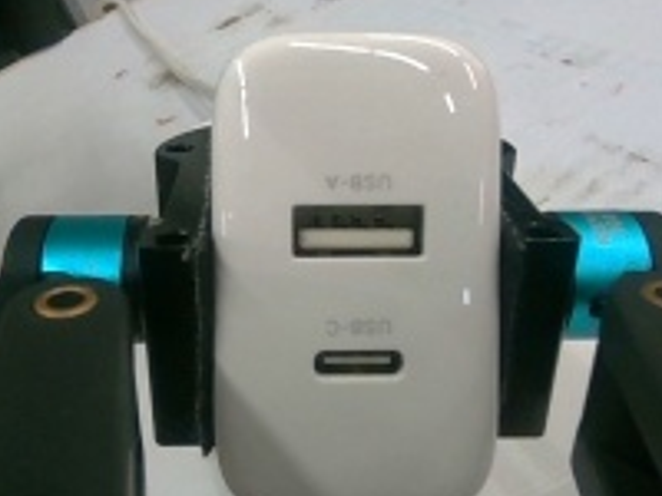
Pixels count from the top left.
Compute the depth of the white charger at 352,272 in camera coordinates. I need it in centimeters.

8.4 cm

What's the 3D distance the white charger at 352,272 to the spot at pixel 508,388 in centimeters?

2.6 cm

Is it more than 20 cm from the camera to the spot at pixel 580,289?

no

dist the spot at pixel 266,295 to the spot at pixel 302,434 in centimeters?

1.7 cm

